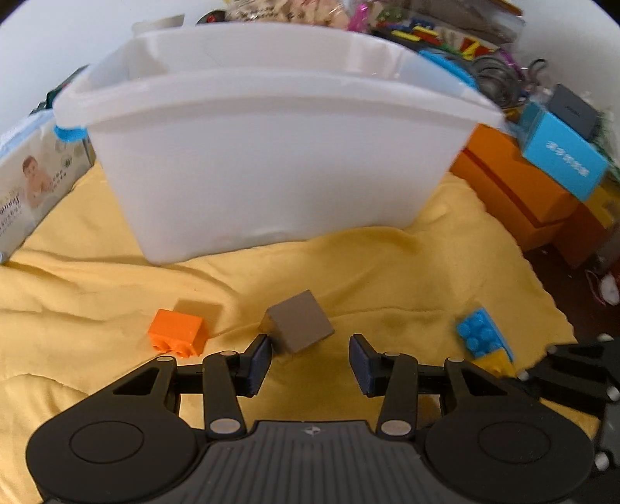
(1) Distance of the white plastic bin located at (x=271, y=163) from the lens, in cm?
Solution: Roughly 14.4 centimetres from the viewpoint.
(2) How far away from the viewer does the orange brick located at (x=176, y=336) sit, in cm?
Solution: The camera is 14.5 centimetres from the orange brick located at (x=176, y=336).
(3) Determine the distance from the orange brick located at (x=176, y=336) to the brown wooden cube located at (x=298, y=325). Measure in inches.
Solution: I'd say 2.7 inches.
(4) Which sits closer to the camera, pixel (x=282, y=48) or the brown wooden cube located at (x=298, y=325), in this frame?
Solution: It's the brown wooden cube located at (x=298, y=325).
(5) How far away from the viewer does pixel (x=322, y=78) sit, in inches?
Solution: The camera is 3.9 inches from pixel (x=322, y=78).
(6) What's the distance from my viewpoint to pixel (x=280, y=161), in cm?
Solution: Around 14.5 centimetres.
